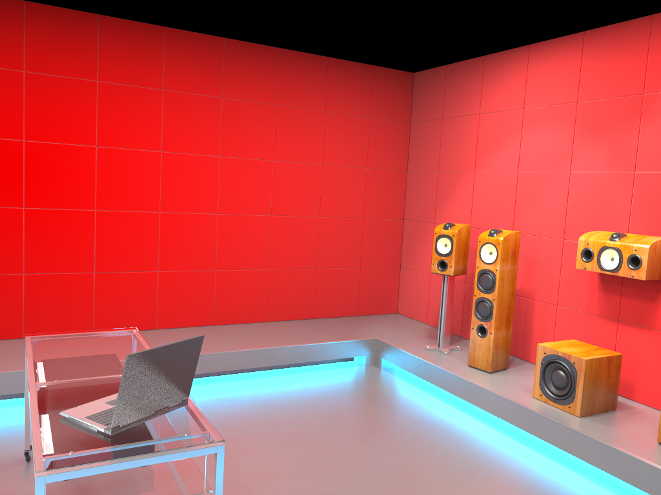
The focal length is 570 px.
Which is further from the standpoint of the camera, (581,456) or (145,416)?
(581,456)

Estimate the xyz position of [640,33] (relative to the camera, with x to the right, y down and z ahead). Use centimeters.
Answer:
(202, -140, 373)

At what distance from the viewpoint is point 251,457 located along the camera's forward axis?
3213mm

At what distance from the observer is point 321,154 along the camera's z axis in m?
5.42

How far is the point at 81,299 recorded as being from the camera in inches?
179

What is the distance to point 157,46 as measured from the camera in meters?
4.60

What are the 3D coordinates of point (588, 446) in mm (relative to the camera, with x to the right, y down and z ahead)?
(1424, 1100, 3161)

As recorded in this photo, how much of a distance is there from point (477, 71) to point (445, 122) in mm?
573

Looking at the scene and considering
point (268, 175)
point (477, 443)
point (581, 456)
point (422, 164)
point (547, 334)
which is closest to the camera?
point (581, 456)

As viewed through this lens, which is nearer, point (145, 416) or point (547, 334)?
point (145, 416)

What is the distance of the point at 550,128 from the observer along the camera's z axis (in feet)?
14.3

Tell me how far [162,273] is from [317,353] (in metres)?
1.47

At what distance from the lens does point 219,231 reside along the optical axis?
16.5 ft

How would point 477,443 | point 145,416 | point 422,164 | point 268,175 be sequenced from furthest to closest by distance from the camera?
point 422,164, point 268,175, point 477,443, point 145,416

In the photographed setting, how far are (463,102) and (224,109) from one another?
2.14 metres

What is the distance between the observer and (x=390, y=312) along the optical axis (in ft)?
19.8

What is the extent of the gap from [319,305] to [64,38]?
124 inches

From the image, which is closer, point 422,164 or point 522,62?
point 522,62

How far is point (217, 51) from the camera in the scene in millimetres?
4842

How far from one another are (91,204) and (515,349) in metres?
3.58

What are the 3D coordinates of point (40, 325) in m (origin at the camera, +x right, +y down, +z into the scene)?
(-2.24, 0.61, 4.43)

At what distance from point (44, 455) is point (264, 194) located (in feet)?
12.1

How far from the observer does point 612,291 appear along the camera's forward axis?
3.89 metres
